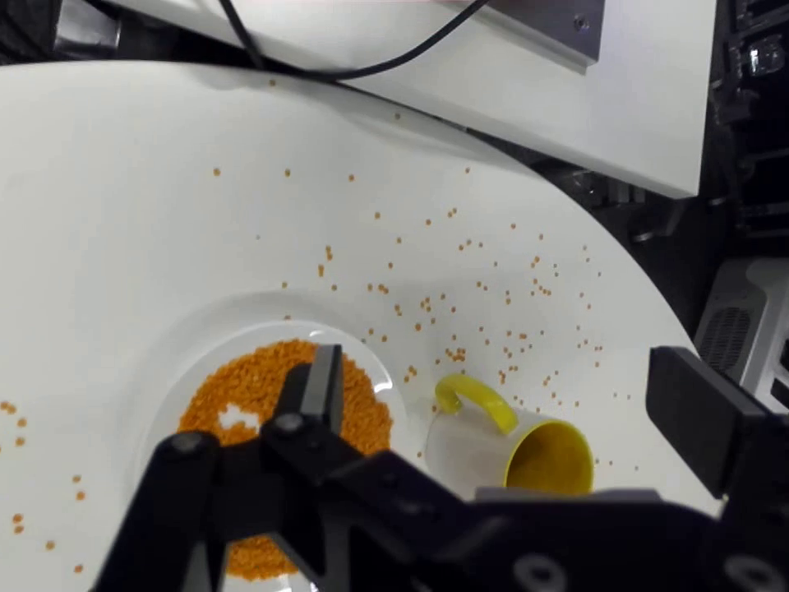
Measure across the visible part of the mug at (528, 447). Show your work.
Physical size ≈ 11.9 cm
Edge pixels: (429, 430), (591, 459)
Apparent size = √((591 − 429)² + (459 − 430)²) = 165 px
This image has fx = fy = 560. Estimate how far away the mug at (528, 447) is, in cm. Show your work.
Distance from the camera = focal length × physical size / apparent size = 560 × 11.9 / 165 = 40.4 cm
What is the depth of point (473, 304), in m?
0.468
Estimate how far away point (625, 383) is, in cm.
55.6
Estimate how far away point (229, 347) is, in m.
0.361
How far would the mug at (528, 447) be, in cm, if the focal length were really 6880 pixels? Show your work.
Distance from the camera = focal length × physical size / apparent size = 6880 × 11.9 / 165 = 496.2 cm
